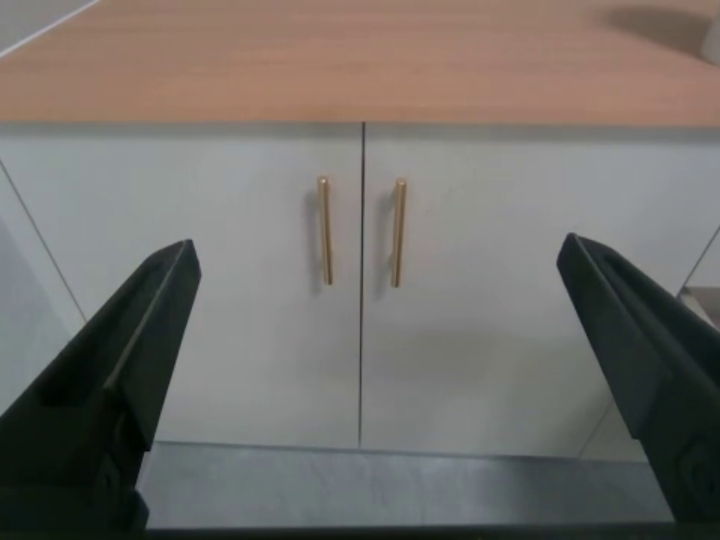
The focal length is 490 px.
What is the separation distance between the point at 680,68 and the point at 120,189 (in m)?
0.634

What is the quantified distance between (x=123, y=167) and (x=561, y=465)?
953mm

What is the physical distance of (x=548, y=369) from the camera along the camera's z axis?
69.9 cm

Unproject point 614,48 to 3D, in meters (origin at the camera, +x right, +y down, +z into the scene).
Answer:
(0.318, -0.278, 0.611)

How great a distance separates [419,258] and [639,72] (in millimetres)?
313

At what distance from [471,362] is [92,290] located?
531mm

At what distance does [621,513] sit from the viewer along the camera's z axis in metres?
0.905

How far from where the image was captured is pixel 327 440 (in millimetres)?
856

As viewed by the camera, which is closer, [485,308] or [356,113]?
[356,113]

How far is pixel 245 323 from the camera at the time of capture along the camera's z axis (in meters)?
0.653

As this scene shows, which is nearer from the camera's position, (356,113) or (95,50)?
(356,113)

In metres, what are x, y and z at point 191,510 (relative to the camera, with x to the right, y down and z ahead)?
(-0.323, 0.459, 0.889)

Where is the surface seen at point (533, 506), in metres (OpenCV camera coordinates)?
(0.330, 0.453, 0.914)

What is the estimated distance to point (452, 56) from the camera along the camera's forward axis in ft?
1.866

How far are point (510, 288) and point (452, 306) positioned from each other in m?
0.075

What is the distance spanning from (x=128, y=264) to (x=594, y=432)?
2.508 ft

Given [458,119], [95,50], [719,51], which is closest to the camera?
[458,119]

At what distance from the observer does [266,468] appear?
3.110 ft

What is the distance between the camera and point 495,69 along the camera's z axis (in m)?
0.528

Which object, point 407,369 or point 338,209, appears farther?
point 407,369

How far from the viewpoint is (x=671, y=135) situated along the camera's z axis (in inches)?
17.83

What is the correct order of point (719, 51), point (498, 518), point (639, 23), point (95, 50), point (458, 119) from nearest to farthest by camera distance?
point (458, 119) → point (719, 51) → point (95, 50) → point (639, 23) → point (498, 518)

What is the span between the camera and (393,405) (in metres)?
0.777
